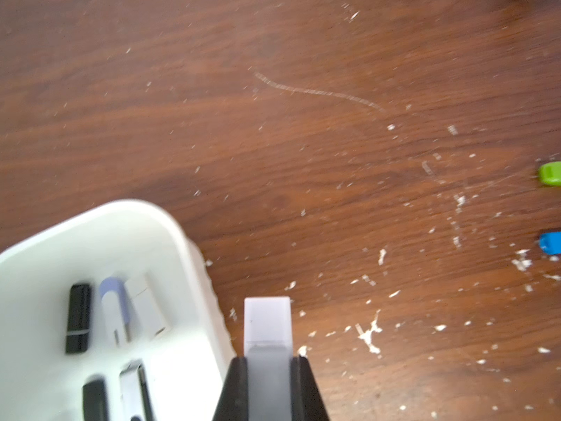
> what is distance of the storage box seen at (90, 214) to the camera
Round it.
roughly 17 centimetres
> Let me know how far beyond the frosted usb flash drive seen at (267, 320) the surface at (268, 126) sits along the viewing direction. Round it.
roughly 16 centimetres
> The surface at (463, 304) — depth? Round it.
roughly 21 centimetres
